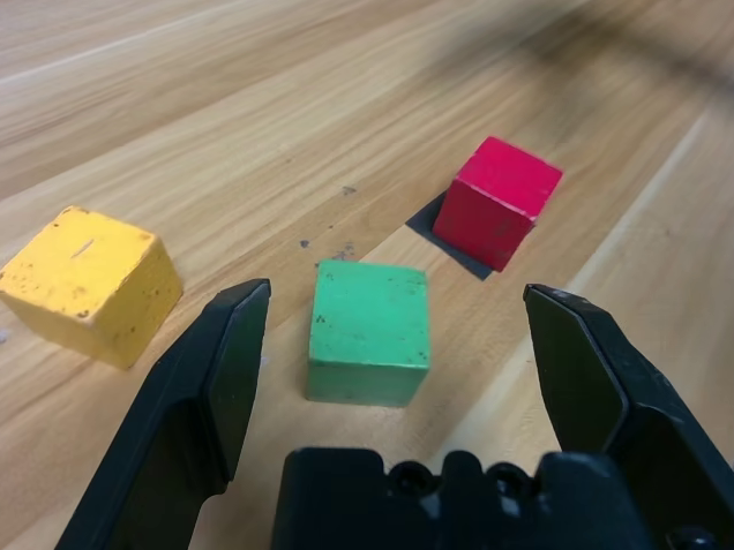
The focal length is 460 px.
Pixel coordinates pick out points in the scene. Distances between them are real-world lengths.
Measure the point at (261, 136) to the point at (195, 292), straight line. About 0.104 metres
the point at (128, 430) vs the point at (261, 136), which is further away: The point at (261, 136)
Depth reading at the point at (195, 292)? About 0.189 metres
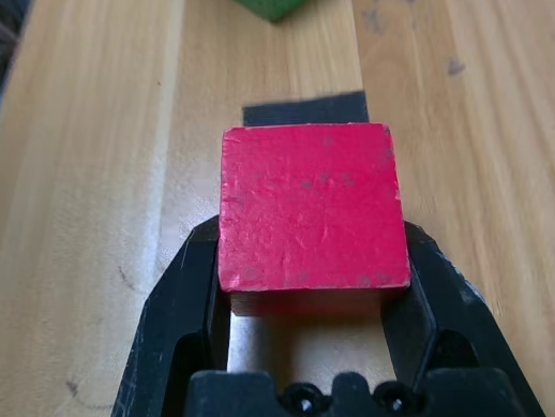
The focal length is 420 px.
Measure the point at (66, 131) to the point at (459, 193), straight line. About 0.157 metres
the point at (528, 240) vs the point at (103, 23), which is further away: The point at (103, 23)
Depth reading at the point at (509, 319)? About 0.119 metres
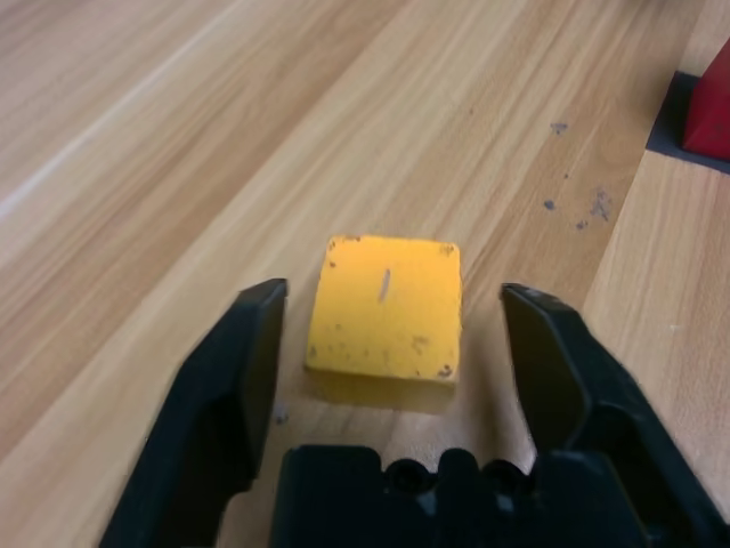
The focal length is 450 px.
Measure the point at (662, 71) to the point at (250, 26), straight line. About 0.200 metres
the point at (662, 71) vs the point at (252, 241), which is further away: The point at (662, 71)
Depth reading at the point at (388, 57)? About 0.215 metres
